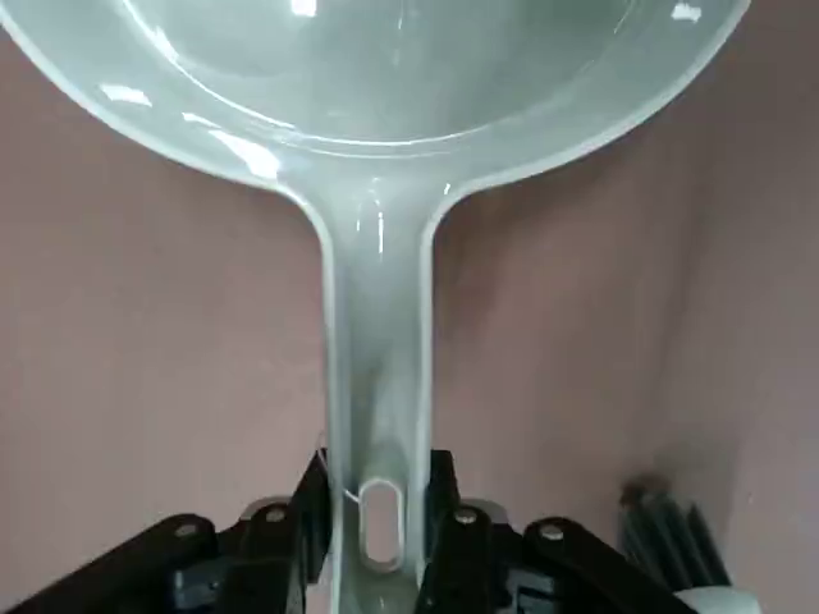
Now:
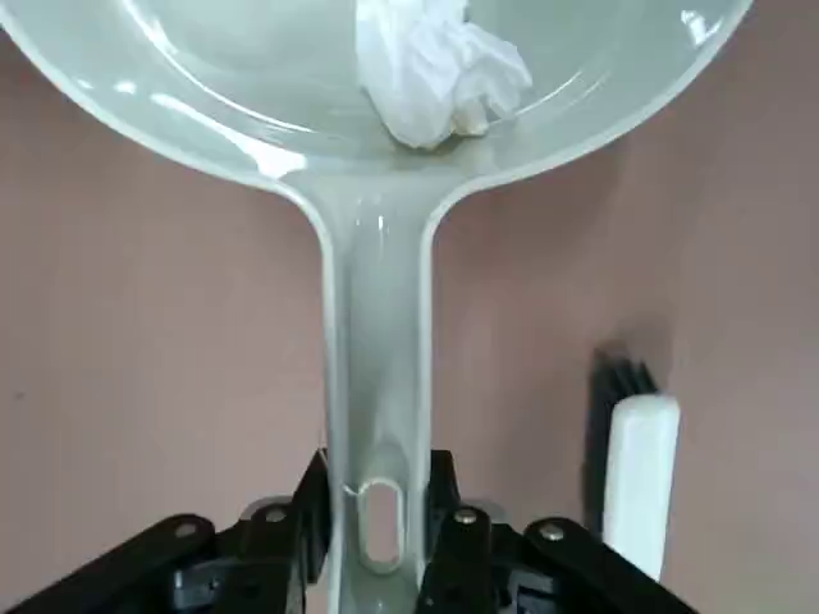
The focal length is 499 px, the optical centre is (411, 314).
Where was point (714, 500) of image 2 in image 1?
out of view
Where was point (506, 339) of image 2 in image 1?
[503, 476]
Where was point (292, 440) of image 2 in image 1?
hidden
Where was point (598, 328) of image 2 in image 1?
[632, 461]
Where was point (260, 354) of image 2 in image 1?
[172, 496]
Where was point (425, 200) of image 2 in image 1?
moved
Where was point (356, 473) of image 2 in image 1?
moved
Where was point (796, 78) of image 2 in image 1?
out of view
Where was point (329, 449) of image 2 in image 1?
on the gripper
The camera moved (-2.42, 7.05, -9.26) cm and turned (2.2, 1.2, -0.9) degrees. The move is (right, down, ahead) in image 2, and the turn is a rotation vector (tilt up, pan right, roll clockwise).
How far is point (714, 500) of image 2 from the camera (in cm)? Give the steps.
In image 1: out of view, so can't triangulate
Depth ≈ 36.0 cm
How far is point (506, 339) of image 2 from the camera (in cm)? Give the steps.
In image 1: (503, 476)
Lens distortion: small
Corrected for the turn = (503, 476) rotated by (-2.2, -1.2, 0.9) degrees = (491, 498)
Shift in y = 498 − 339 = 159 px
Pixels from centre = 498 − 314 = 184 px
Depth = (focal length × move down − pixels from centre × move ahead) ÷ shift = (499 × 7.05 − 184 × (-9.26)) ÷ 159 = (3517.95 − (-1703.84)) ÷ 159 = 5221.79 ÷ 159 = 32.8 cm
